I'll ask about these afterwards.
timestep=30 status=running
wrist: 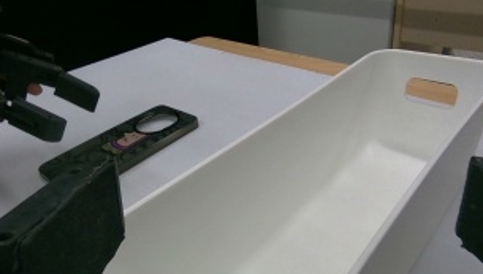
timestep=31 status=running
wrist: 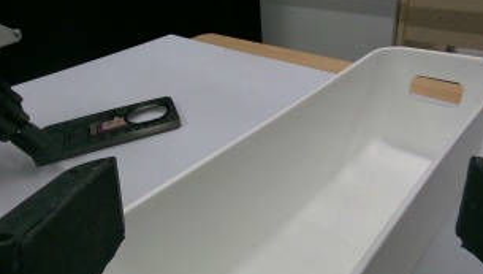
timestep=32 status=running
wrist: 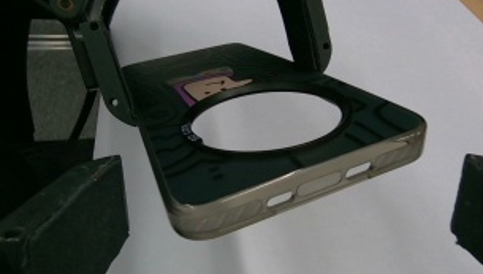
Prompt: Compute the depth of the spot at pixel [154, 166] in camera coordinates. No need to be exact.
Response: 4 inches

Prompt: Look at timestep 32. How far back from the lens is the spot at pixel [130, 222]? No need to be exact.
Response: 9 inches

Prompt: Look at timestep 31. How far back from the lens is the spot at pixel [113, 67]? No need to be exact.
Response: 25 inches

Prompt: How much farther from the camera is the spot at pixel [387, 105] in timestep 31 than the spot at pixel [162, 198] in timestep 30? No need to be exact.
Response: 5 inches

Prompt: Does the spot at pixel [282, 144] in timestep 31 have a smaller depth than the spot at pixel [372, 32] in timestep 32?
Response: yes

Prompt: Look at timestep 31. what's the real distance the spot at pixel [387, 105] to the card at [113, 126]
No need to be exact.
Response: 12 inches

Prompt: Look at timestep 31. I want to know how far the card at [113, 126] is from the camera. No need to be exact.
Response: 16 inches

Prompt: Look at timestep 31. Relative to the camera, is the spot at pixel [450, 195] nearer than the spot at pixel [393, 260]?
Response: no

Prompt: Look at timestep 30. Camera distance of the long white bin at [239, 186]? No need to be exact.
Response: 8 inches

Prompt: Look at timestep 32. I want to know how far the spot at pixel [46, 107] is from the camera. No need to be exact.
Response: 43 inches

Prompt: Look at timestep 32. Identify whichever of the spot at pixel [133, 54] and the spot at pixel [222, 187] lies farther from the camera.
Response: the spot at pixel [133, 54]

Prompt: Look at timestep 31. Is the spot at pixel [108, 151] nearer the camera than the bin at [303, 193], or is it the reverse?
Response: the bin at [303, 193]

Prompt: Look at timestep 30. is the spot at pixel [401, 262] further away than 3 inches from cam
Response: yes

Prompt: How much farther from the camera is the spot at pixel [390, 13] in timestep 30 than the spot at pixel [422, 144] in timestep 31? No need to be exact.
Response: 43 inches

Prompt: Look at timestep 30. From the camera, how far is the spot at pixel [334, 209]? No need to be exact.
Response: 10 inches

